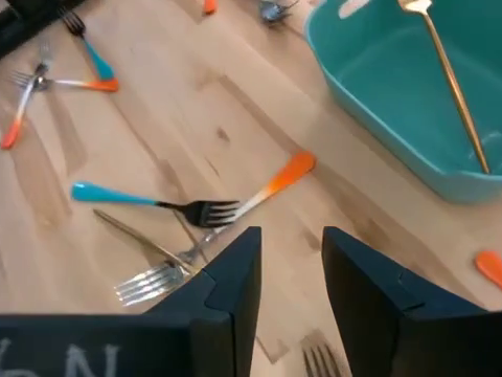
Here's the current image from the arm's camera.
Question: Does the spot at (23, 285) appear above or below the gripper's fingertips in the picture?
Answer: Below.

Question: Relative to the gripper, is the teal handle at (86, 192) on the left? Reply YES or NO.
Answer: YES.

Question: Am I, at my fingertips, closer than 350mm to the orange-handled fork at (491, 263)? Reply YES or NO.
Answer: YES.

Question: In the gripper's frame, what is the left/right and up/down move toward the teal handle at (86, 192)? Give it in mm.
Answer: 202mm left; 77mm down.

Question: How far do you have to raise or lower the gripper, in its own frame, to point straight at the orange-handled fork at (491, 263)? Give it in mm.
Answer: 83mm down.

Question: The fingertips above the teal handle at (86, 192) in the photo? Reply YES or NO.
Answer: NO.

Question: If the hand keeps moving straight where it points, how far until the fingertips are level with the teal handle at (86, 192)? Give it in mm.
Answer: Approx. 239mm.

